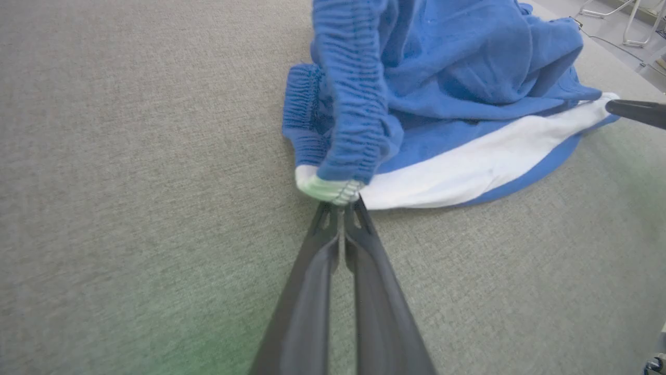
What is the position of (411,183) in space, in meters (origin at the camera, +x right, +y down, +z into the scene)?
(0.040, 0.003, 0.127)

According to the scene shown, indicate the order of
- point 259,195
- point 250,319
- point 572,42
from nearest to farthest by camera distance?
point 250,319 < point 259,195 < point 572,42

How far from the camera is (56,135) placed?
117 millimetres

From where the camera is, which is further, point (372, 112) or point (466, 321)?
point (466, 321)

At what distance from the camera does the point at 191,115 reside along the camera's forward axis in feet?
0.452

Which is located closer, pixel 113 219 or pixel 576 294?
pixel 113 219

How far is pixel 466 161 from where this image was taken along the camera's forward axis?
14.4cm

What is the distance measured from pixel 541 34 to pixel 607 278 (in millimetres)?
158

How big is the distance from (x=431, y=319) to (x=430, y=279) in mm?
17

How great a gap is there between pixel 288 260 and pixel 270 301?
0.057 ft

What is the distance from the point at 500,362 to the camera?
11.1 centimetres

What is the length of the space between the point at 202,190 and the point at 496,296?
6.05 inches

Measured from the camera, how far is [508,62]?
0.476 feet

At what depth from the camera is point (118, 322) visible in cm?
8.7

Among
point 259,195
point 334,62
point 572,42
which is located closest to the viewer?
point 334,62

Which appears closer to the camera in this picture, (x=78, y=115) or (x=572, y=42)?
(x=78, y=115)

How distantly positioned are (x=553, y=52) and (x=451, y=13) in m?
0.090

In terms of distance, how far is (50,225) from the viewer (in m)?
0.097

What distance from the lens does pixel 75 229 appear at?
0.098 meters

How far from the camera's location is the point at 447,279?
0.123 metres

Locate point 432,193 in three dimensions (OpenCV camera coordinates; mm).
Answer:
(51, 8, 127)

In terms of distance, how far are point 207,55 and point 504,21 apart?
17.8 centimetres

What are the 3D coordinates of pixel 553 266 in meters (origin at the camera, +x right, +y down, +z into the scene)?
(0.129, 0.052, 0.142)
